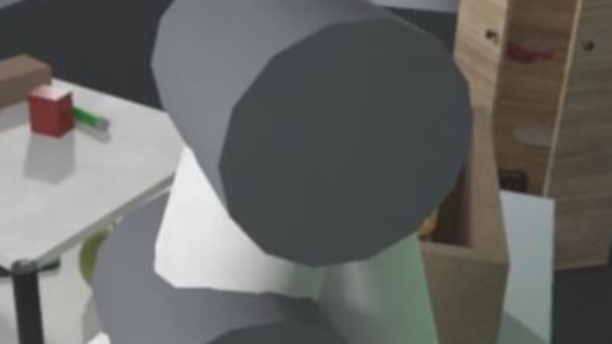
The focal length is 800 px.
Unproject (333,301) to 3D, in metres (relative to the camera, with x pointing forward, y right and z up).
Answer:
(0.343, 0.010, -0.053)

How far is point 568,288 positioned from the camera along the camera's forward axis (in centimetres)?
256.7

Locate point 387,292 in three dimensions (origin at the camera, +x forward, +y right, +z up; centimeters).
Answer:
(34.9, 3.2, -4.9)

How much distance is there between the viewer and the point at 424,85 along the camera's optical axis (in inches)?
11.35

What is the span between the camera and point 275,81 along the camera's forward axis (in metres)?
0.265

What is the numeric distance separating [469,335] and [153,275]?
381 millimetres

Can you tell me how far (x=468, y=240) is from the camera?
2.657ft

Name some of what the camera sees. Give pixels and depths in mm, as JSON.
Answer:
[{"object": "block", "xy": [51, 111], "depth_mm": 820}]

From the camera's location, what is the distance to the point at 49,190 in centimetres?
73.4

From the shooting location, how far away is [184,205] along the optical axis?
32.3cm

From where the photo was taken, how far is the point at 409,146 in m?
0.298

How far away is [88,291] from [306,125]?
0.681 m

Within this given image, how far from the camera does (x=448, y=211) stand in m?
0.938
